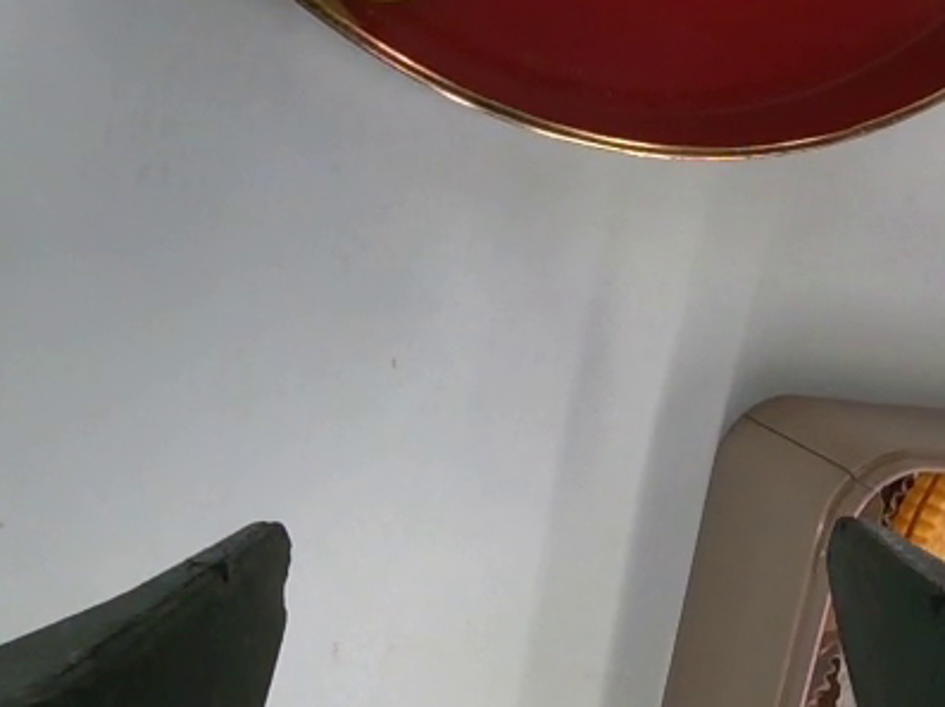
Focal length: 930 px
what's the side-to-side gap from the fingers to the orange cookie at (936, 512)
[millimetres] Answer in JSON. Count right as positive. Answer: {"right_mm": 106}
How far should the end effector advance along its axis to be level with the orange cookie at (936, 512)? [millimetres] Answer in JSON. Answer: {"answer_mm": 66}
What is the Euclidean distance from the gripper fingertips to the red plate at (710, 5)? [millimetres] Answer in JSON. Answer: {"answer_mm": 147}
